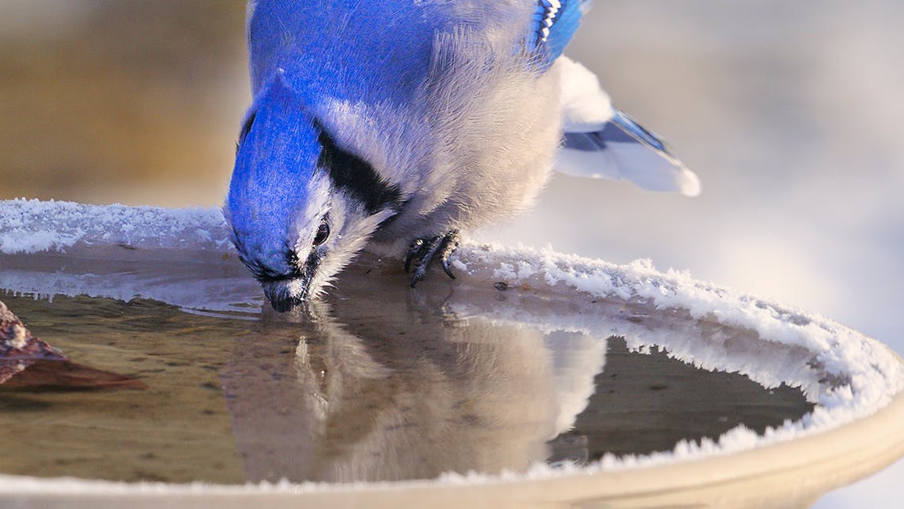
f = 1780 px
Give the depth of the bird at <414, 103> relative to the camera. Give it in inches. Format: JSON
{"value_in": 18.3}

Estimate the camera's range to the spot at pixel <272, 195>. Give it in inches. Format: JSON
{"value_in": 16.1}

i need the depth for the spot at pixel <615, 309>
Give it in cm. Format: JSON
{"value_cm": 42.5}

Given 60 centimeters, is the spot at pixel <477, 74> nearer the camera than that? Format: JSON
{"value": true}

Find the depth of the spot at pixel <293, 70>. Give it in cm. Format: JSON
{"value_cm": 44.8}

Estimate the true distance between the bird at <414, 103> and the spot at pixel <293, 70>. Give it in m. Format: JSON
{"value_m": 0.036}

